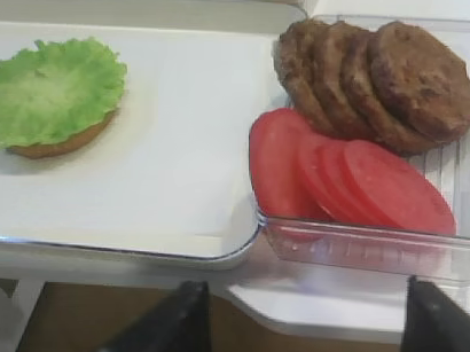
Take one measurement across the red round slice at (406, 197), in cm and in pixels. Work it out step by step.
Real size ≈ 8.3 cm
Edge pixels: (342, 157), (456, 229)
Size in pixels = sqrt((456 - 342)^2 + (229 - 157)^2) = 135 px
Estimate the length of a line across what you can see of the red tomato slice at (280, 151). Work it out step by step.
Real size ≈ 6.4 cm
Edge pixels: (273, 111), (293, 217)
Size in pixels = sqrt((293 - 273)^2 + (217 - 111)^2) = 108 px
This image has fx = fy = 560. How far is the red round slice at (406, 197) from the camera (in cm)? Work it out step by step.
Distance = focal length * real size / size in pixels = 560 * 8.3 / 135 = 34.4 cm
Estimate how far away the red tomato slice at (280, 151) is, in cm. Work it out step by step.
Distance = focal length * real size / size in pixels = 560 * 6.4 / 108 = 33.2 cm
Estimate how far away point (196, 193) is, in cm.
38.4
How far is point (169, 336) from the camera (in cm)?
9.2
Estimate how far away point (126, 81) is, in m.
0.457
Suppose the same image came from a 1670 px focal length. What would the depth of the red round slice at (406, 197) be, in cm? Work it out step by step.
Distance = focal length * real size / size in pixels = 1670 * 8.3 / 135 = 102.7 cm
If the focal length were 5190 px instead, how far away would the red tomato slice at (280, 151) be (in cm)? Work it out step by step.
Distance = focal length * real size / size in pixels = 5190 * 6.4 / 108 = 307.6 cm
